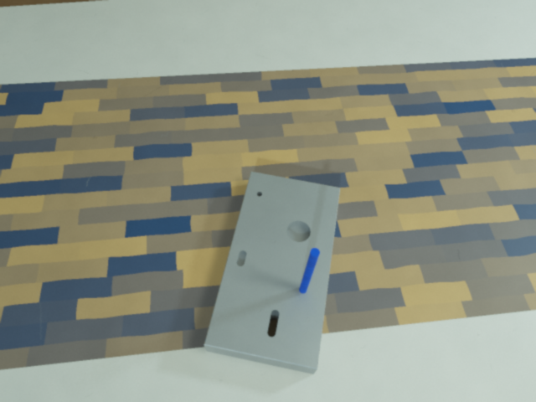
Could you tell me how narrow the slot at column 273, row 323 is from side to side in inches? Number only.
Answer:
0.2
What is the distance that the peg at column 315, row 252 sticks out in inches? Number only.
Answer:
2.4
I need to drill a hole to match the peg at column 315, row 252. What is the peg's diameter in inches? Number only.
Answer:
0.2
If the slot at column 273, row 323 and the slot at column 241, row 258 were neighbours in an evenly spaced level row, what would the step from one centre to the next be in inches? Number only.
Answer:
2.0
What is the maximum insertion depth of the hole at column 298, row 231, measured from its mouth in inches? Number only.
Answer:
0.3
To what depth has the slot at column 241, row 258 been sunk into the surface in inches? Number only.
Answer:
0.2
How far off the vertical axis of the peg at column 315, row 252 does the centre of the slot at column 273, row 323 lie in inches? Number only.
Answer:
1.2
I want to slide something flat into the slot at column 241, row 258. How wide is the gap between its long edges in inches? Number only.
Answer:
0.2
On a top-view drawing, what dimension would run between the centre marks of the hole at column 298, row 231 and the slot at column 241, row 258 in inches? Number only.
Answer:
1.8
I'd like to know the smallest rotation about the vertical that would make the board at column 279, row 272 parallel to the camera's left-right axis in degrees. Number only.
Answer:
79
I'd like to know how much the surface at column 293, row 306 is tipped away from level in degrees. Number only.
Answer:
0
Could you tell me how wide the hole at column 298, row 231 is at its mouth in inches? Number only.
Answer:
0.7
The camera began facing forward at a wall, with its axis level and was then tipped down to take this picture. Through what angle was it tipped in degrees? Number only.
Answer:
58
